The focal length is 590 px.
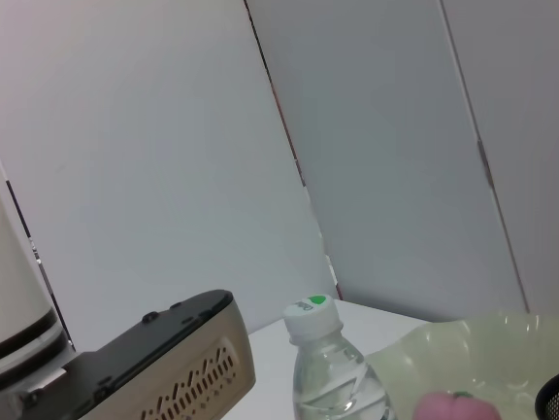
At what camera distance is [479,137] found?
56.7 cm

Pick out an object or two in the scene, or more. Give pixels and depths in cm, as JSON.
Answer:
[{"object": "peach", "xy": [455, 416], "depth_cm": 43.3}, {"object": "plate", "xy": [513, 347], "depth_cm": 53.7}, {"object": "bottle", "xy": [334, 383], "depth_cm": 34.6}]

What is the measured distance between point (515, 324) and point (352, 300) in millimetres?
398

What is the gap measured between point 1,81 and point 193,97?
254mm

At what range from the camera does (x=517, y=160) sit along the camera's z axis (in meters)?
0.537

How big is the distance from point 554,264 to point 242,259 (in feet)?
1.563

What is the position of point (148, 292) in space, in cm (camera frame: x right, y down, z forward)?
(-18.9, 11.9, 85.1)

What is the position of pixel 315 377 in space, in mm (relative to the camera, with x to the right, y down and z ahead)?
(22, 99, 349)

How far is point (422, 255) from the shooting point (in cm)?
71.6

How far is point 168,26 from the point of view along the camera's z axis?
2.787ft

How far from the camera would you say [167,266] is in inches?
33.83

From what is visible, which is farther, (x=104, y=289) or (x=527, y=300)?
(x=104, y=289)

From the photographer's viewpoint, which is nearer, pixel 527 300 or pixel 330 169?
pixel 527 300

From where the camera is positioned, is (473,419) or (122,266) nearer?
(473,419)

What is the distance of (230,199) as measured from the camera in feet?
2.931

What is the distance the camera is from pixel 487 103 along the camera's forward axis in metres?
0.543

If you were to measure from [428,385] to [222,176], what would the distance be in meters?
0.467

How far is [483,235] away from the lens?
23.98 inches
